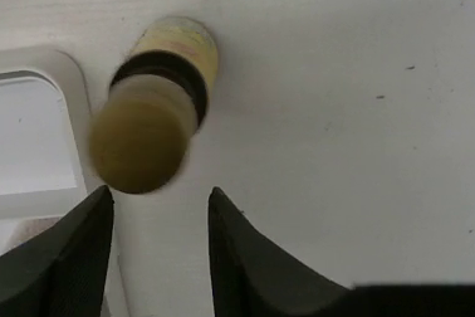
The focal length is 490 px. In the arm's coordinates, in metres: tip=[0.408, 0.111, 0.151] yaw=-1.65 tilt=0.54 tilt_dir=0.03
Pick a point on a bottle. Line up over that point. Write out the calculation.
Bottle: at (155, 116)
Spot straight below the gripper: (185, 86)
Offset right in the image ≈ 0.000 m
Offset up in the image ≈ 0.027 m, ignoring height (the point only appears below the landing spot because of the viewpoint)
Image right, in the arm's axes = (cos(yaw), sin(yaw)) = (cos(-1.65), sin(-1.65)) = (-0.079, -0.997)
Image up, in the arm's axes = (-sin(yaw), cos(yaw)) = (0.997, -0.079)
Move = offset right · image right + offset up · image up = 0.000 · (-0.079, -0.997) + 0.027 · (0.997, -0.079) = (0.027, -0.002) m
Goal = tip + move = (0.408, 0.111) + (0.027, -0.002) = (0.435, 0.109) m
Length of the move = √(0.027² + (-0.002)²) = 0.027 m
Already lined up (within 0.02 m)? 0.027 ≥ 0.02, so no
